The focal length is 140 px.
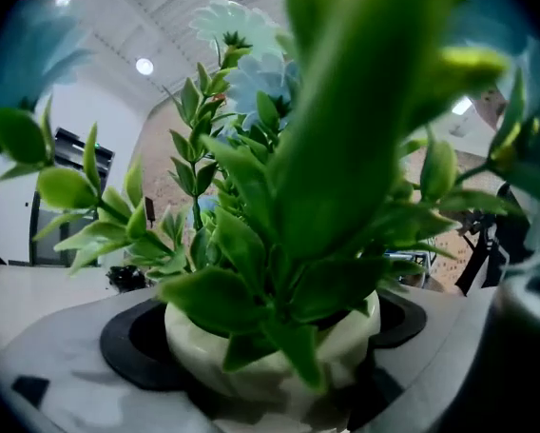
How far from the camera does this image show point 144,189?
255.8 cm

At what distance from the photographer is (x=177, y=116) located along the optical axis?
2.656 meters

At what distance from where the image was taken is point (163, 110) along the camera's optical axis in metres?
2.985

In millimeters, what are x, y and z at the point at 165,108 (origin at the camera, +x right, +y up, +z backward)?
(-2971, 3036, -2973)

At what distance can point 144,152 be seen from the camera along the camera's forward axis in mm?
2840

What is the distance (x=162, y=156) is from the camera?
2524 mm

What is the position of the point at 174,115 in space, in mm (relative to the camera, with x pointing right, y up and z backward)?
(-2359, 2466, -2714)

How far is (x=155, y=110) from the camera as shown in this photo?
3.212 m

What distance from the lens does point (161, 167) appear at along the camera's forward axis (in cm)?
246.8

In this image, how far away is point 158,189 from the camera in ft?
7.813

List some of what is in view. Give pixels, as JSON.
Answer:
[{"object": "pot", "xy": [278, 356]}]
